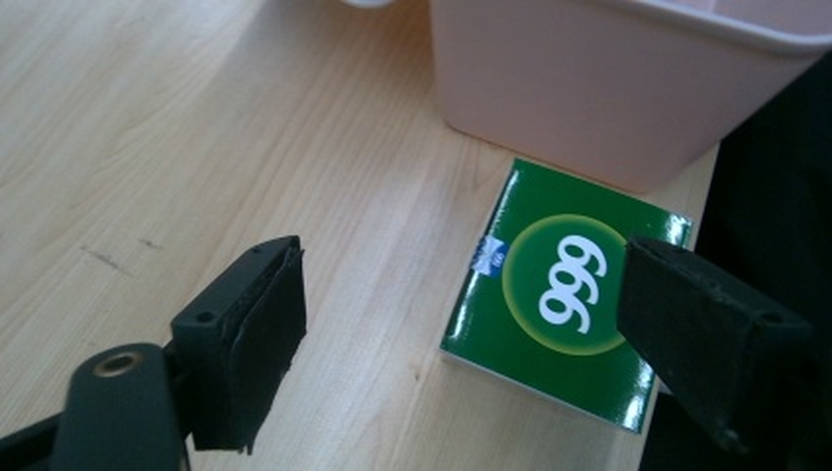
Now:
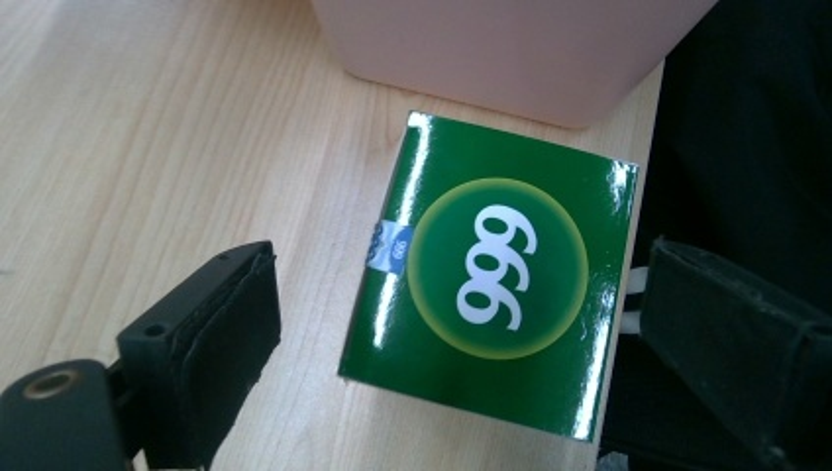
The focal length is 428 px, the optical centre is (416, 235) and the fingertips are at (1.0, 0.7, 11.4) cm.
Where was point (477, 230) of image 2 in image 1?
[559, 252]
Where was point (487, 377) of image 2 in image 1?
[557, 367]
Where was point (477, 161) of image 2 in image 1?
[563, 201]
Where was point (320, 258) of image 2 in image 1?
[408, 271]
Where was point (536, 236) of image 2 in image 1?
[606, 263]
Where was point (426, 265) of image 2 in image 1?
[517, 274]
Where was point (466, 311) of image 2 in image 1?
[546, 313]
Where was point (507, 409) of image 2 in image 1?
[569, 393]
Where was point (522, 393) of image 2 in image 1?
[584, 383]
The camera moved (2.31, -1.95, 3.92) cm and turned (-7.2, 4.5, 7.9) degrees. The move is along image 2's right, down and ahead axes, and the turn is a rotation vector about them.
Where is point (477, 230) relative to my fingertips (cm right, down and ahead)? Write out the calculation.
Same point in image 1: (559, 252)
Lens distortion: small
Corrected for the turn = (559, 252) rotated by (7.2, -4.5, -7.9) degrees = (521, 181)
Parallax in y = 181 − 230 = -49 px
Pixels from centre = 181 − 235 = -54 px
Depth = (focal length × move down − pixels from centre × move ahead) / parallax = (428 × (-1.95) − (-54) × 3.92) / (-49) = (-834.6 − (-211.68)) / (-49) = -622.92 / (-49) = 12.7 cm
Right of the camera = (x − centre x) × depth / focal length = (477 − 416) × 12.7 / 428 = 1.8 cm
Down from the camera = (y − centre y) × depth / focal length = (230 − 235) × 12.7 / 428 = -0.1 cm
Offset = (right, down, depth) − fingertips = (1.8, -0.1, 12.7) − (1.0, 0.7, 11.4) = (0.8, -0.8, 1.3) cm
Is that point where the fingertips would close? no
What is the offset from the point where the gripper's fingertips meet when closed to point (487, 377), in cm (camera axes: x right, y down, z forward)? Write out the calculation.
Same point in image 1: (557, 367)
Lens distortion: small
Corrected for the turn = (557, 367) rotated by (7.2, -4.5, -7.9) degrees = (530, 291)
Parallax in y = 291 − 377 = -86 px
Pixels from centre = 291 − 235 = 56 px
Depth = (focal length × move down − pixels from centre × move ahead) / parallax = (428 × (-1.95) − 56 × 3.92) / (-86) = (-834.6 − 219.52) / (-86) = -1054.12 / (-86) = 12.3 cm
Right of the camera = (x − centre x) × depth / focal length = (487 − 416) × 12.3 / 428 = 2.0 cm
Down from the camera = (y − centre y) × depth / focal length = (377 − 235) × 12.3 / 428 = 4.1 cm
Offset = (right, down, depth) − fingertips = (2.0, 4.1, 12.3) − (1.0, 0.7, 11.4) = (1.0, 3.4, 0.9) cm
Is that point where the fingertips would close? no
